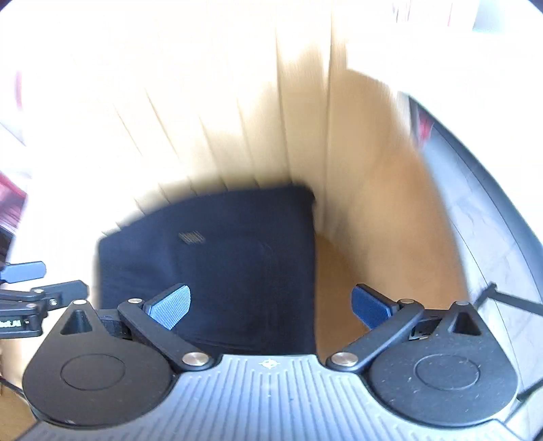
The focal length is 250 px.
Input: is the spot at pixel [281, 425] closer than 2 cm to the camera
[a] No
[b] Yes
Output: [a] No
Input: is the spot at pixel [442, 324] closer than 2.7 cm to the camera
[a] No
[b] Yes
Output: [a] No
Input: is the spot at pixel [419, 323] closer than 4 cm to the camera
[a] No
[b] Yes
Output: [a] No
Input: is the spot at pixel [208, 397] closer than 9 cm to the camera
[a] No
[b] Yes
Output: [b] Yes
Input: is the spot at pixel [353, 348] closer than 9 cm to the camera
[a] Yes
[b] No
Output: [a] Yes
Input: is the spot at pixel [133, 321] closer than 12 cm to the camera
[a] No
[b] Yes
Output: [b] Yes
